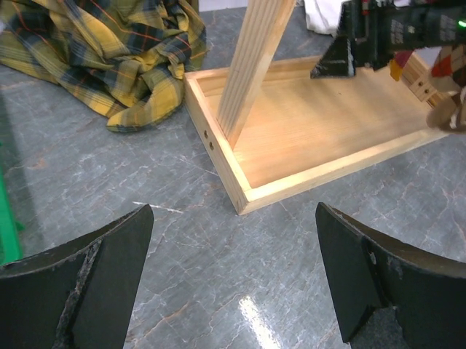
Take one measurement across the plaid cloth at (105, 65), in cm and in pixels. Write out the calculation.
Real span: about 29.7 cm
Opposite edges: (5, 65), (201, 65)
Span in pixels = 201 - 5 = 196 px
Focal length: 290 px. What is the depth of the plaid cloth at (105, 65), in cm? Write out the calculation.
Distance from the camera = focal length * real span / span in pixels = 290 * 29.7 / 196 = 43.9 cm
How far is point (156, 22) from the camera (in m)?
0.42
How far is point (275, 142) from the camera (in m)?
0.49
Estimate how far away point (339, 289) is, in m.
0.12
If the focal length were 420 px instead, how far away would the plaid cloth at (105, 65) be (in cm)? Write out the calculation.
Distance from the camera = focal length * real span / span in pixels = 420 * 29.7 / 196 = 63.6 cm
